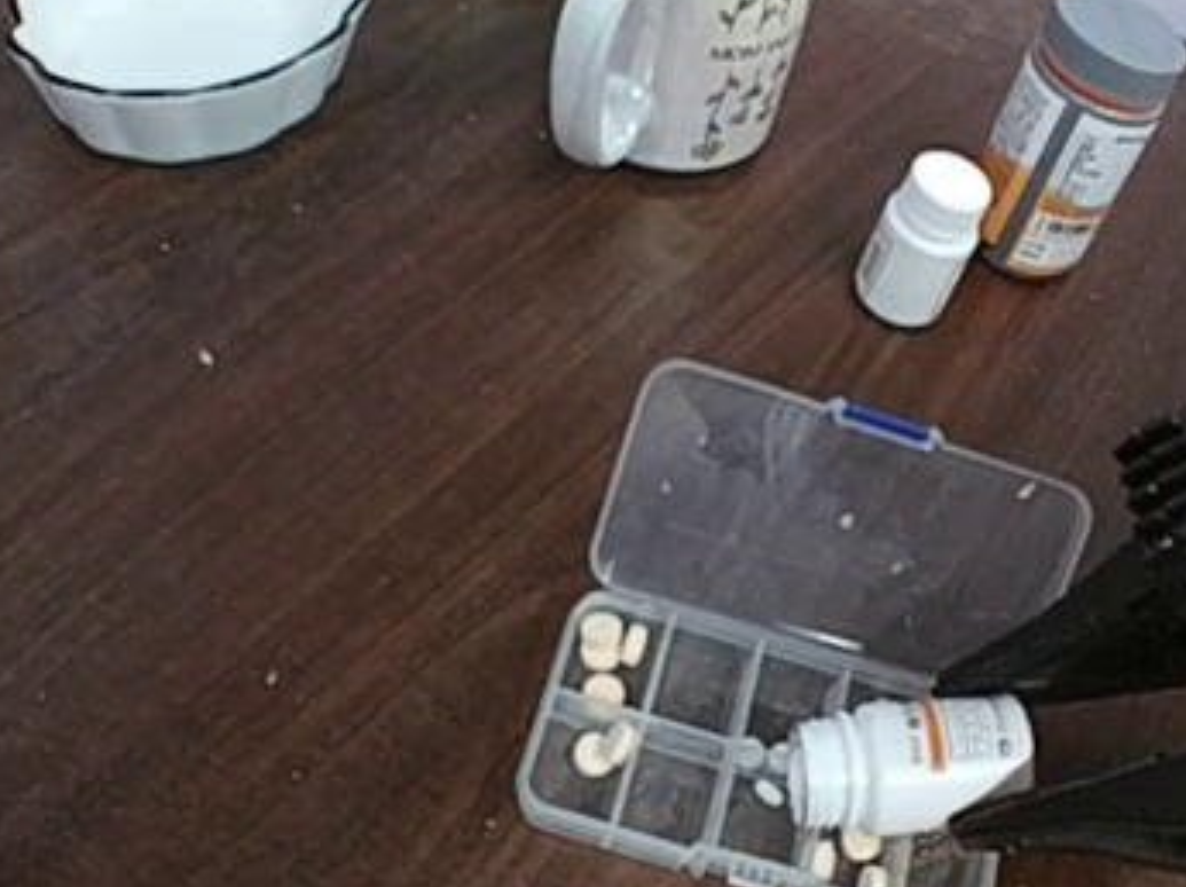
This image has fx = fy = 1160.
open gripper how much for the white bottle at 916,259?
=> I'd estimate 3.3cm.
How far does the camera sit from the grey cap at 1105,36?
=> Close to 34.4cm.
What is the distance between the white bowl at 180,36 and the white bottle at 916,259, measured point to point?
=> 30.2cm
